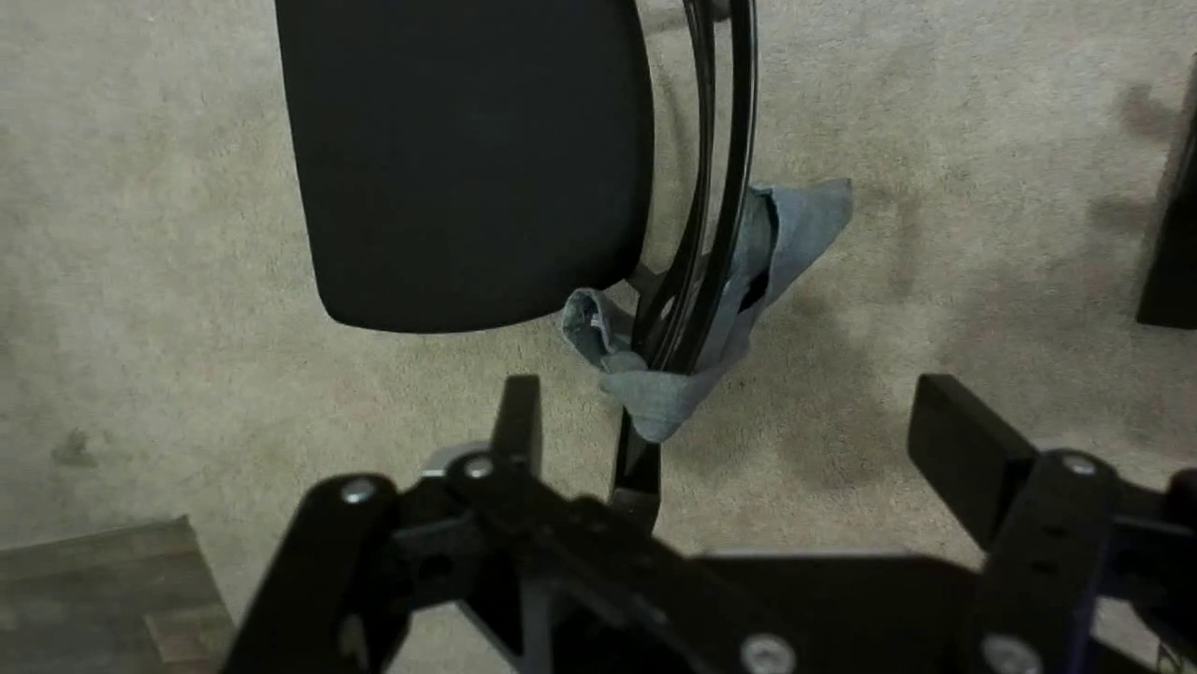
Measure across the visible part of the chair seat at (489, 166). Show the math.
Real size ≈ 43.6 cm
Edge pixels: (297, 166), (652, 166)
Apparent size = 652 - 297 = 355 px
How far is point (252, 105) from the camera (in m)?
1.408
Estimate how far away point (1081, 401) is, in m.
1.113
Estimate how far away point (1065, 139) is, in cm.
102.4
